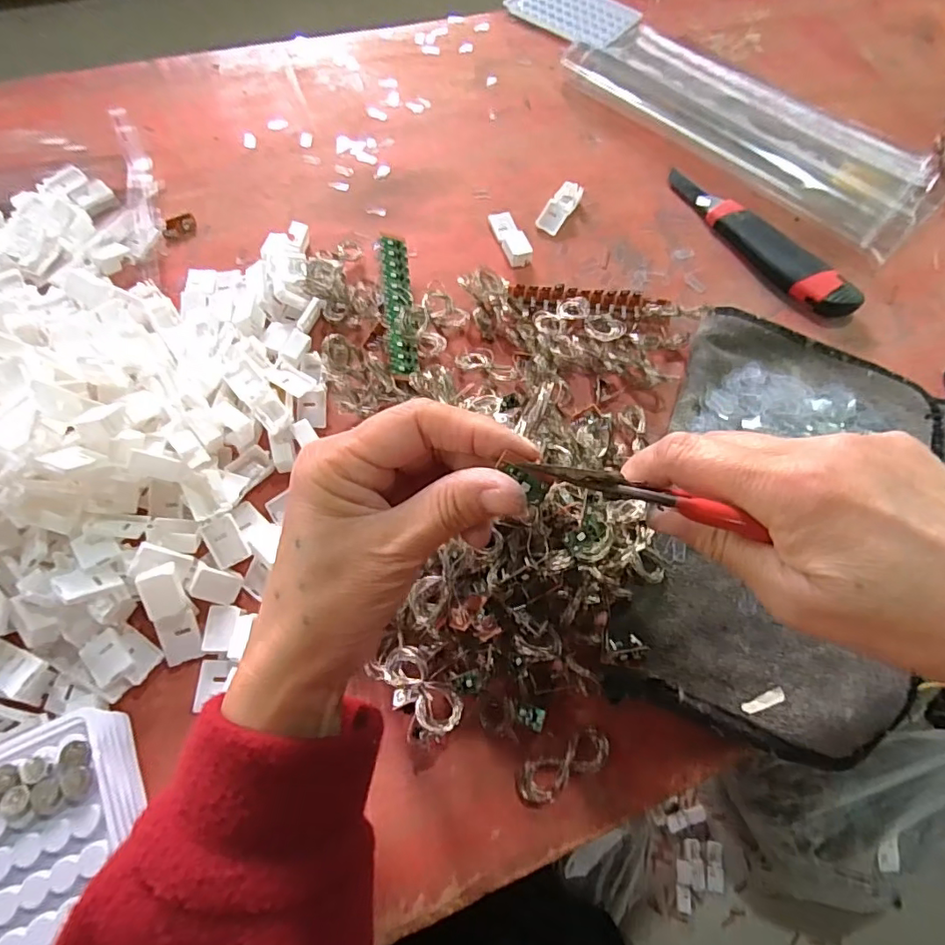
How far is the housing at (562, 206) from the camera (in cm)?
46.9
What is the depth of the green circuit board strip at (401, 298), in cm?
39.7
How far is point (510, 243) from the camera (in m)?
0.447
